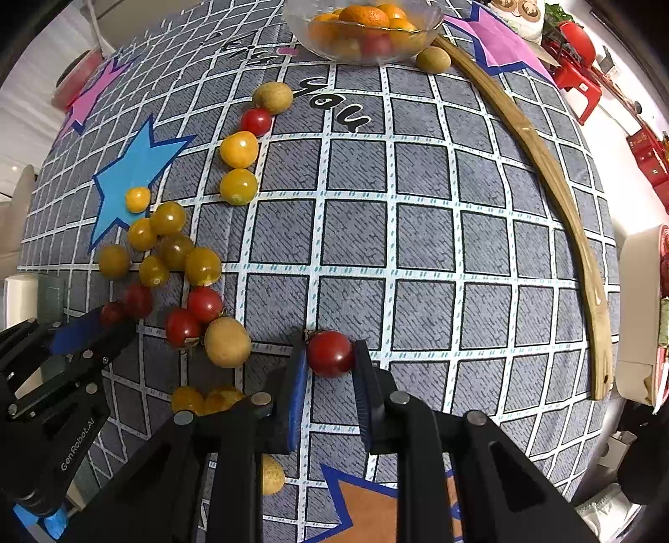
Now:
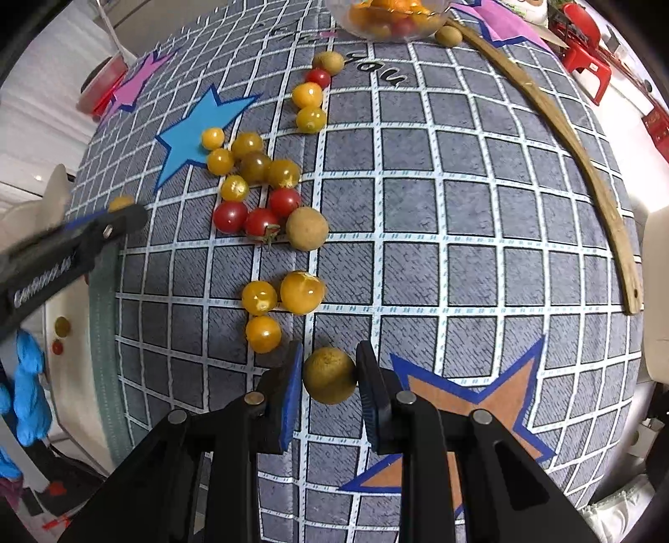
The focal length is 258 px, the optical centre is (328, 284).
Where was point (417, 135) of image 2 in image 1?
[372, 212]
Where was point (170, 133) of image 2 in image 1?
[105, 176]
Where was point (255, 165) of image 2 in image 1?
[173, 252]
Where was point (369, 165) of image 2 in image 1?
[305, 257]
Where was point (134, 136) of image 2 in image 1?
[77, 169]
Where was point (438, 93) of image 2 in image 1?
[409, 144]
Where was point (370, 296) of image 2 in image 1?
[298, 413]
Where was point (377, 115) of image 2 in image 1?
[324, 179]
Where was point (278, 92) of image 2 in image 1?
[212, 135]
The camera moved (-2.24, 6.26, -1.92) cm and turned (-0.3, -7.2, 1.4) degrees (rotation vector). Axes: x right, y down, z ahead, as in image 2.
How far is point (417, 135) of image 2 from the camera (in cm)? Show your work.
Match in image 1: (372, 212)
Lens distortion: too large to triangulate
Depth by eye ≈ 14.9 cm
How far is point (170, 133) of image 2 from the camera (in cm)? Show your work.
Match in image 1: (105, 176)
Lens distortion: too large to triangulate
Depth by eye ≈ 19.9 cm
